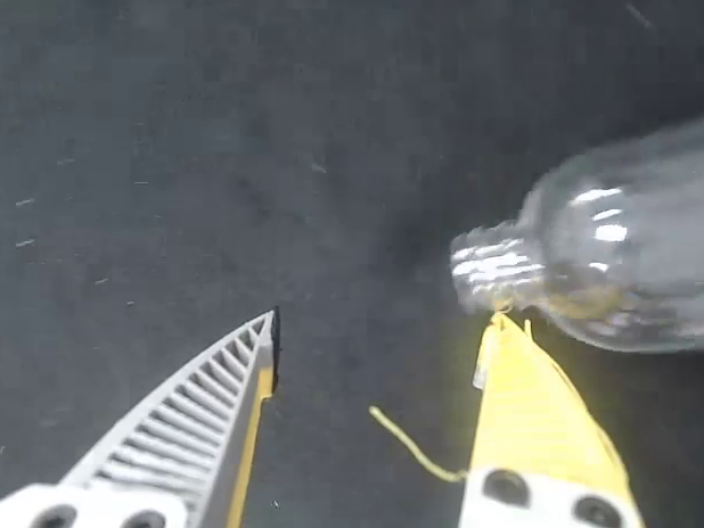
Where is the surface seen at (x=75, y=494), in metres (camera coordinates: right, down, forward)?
(-0.039, 0.032, 0.072)

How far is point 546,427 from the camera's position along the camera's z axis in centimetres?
9.3

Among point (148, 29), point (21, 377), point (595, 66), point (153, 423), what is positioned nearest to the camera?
point (153, 423)

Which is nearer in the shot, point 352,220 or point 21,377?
point 352,220

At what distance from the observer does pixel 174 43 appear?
16.9cm

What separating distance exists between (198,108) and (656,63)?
13.1 cm

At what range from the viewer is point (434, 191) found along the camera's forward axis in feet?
0.481

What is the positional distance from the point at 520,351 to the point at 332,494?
0.337 feet

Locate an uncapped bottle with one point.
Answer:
(623, 253)

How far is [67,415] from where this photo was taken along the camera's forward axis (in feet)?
0.761

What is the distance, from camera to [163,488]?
3.10 inches

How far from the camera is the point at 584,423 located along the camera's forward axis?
0.093 meters

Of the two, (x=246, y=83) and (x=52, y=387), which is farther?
(x=52, y=387)

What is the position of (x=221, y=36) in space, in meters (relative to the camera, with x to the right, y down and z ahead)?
(-0.041, -0.072, 0.162)

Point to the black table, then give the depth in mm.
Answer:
(155, 128), 179 mm

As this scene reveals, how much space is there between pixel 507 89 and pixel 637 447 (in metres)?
0.100

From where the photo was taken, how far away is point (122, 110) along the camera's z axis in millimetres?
184

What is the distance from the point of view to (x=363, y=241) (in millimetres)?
159

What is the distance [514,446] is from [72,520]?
6.9 centimetres
